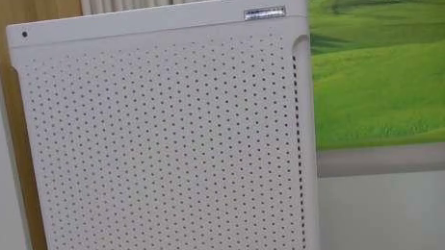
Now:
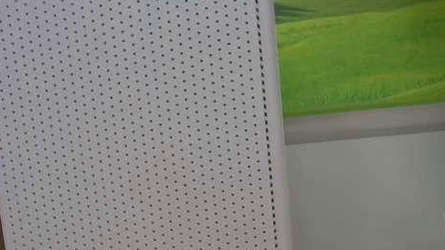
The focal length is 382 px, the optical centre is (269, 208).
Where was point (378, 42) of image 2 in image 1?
[417, 76]
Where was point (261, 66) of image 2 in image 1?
[298, 149]
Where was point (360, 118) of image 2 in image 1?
[395, 153]
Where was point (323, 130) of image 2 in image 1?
[355, 164]
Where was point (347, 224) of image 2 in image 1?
out of view
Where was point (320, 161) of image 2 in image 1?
[351, 194]
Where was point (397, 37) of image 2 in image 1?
[438, 71]
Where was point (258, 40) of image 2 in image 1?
[296, 123]
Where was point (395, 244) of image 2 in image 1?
out of view
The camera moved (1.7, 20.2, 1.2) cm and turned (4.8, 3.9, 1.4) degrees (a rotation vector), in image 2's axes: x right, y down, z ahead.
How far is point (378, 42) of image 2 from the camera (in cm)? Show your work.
Match in image 1: (417, 76)
Lens distortion: small
Corrected for the turn = (417, 76) rotated by (-4.8, -3.9, -1.4) degrees = (382, 110)
Shift in y = 110 - 42 = 68 px
Pixels from centre = 110 - 208 = -98 px
Depth = (focal length * move down - pixels from centre * move ahead) / shift = (382 * 20.2 - (-98) * 1.2) / 68 = (7716.4 - (-117.6)) / 68 = 7834 / 68 = 115.2 cm
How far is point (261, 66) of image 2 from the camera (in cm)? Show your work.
Match in image 1: (298, 149)
Lens distortion: small
Corrected for the turn = (298, 149) rotated by (-4.8, -3.9, -1.4) degrees = (271, 181)
Shift in y = 181 - 66 = 115 px
Pixels from centre = 181 - 208 = -27 px
Depth = (focal length * move down - pixels from centre * move ahead) / shift = (382 * 20.2 - (-27) * 1.2) / 115 = (7716.4 - (-32.4)) / 115 = 7748.8 / 115 = 67.4 cm
